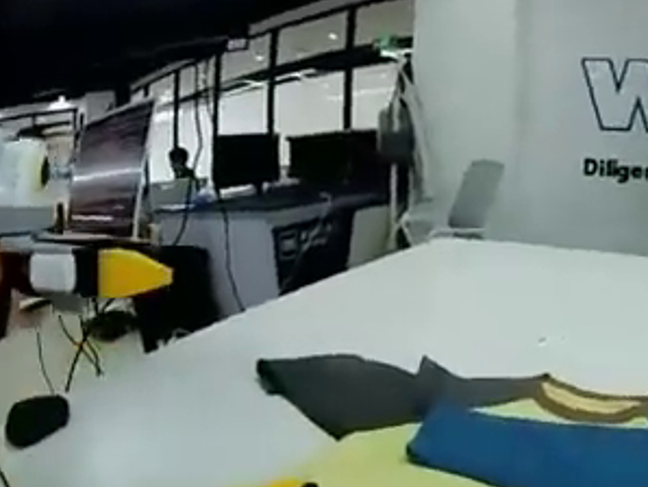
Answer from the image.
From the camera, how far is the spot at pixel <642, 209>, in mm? 2162 mm
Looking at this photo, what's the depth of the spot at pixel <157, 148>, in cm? 611.2 cm
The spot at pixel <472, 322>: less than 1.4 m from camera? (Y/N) Y
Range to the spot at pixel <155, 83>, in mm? 6084 mm
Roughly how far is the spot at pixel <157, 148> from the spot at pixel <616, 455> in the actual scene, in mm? 6572 mm
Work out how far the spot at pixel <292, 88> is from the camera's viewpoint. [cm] 440.5 cm
